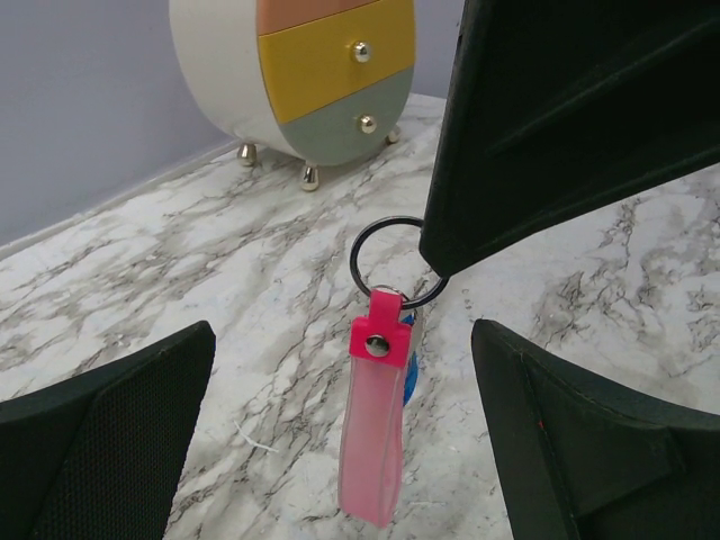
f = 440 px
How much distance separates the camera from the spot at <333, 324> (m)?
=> 0.35 meters.
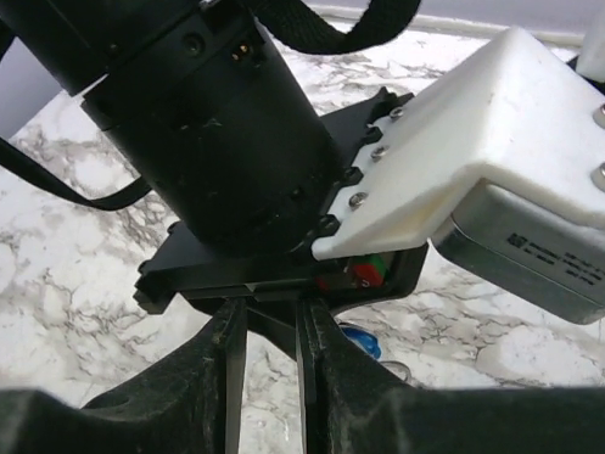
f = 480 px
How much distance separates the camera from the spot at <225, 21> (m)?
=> 0.12 meters.
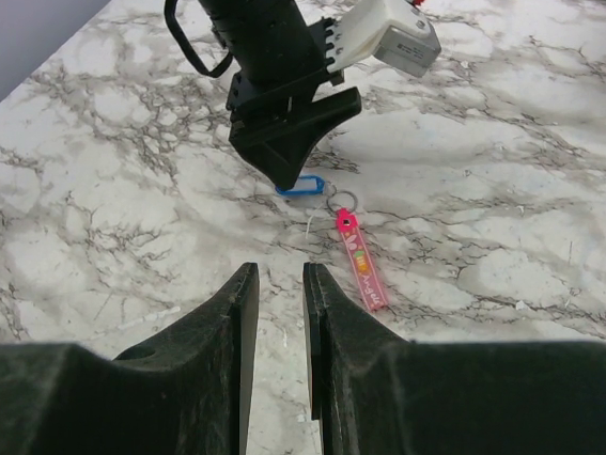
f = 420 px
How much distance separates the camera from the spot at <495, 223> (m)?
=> 0.37 meters.
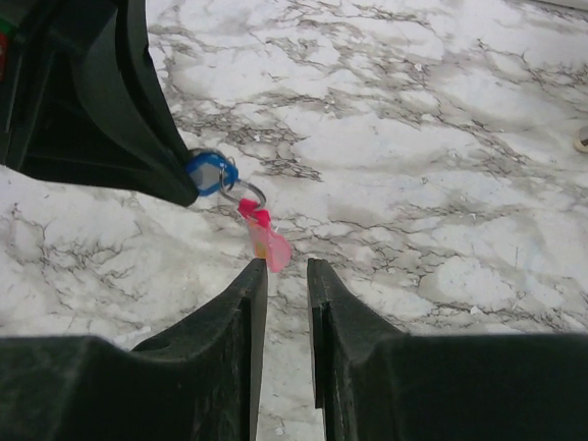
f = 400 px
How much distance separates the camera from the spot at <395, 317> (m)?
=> 0.35 meters.
